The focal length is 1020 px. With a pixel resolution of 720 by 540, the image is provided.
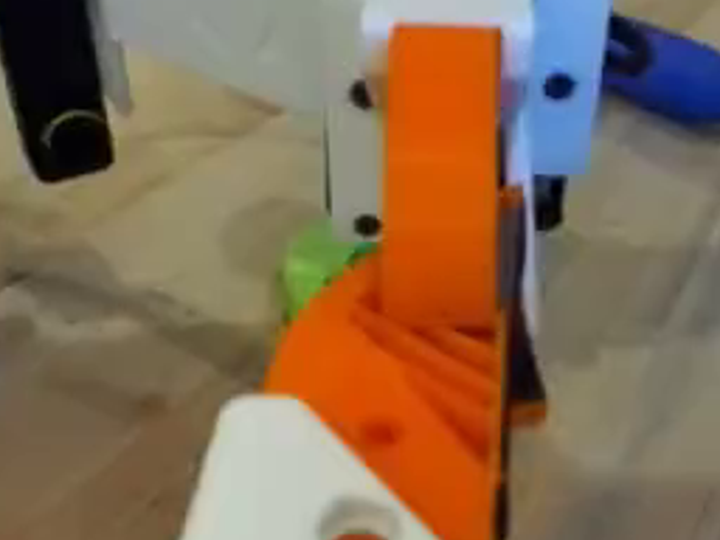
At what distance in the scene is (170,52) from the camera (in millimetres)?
307

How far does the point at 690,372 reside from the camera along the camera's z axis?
425 millimetres

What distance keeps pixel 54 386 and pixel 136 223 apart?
10.3 cm

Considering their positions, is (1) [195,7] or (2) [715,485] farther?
(2) [715,485]

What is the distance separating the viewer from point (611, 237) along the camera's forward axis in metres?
0.497

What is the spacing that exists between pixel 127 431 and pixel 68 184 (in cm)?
15.2

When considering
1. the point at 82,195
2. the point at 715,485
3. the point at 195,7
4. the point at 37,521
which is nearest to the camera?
the point at 195,7

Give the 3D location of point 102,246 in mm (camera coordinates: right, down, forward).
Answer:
(-105, -10, 442)

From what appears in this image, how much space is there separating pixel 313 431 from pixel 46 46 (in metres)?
0.233

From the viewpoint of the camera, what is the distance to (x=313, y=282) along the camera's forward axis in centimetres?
41.2

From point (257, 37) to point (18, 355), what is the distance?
16.7 cm

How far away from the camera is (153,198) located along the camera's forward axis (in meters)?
0.474

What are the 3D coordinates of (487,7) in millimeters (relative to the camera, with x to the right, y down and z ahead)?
(21, -44, 169)

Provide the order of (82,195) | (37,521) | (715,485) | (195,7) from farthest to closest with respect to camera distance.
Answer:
(82,195) → (715,485) → (37,521) → (195,7)

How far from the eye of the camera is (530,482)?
36.6cm

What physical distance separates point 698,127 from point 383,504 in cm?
54.8

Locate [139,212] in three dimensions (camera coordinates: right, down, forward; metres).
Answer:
(-0.094, -0.025, 0.463)

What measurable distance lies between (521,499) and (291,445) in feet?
0.855

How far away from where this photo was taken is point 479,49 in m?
0.149

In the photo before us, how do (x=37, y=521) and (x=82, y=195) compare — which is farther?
(x=82, y=195)

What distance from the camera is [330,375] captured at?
0.138 metres

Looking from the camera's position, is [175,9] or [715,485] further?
[715,485]

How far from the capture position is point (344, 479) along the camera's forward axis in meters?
0.110
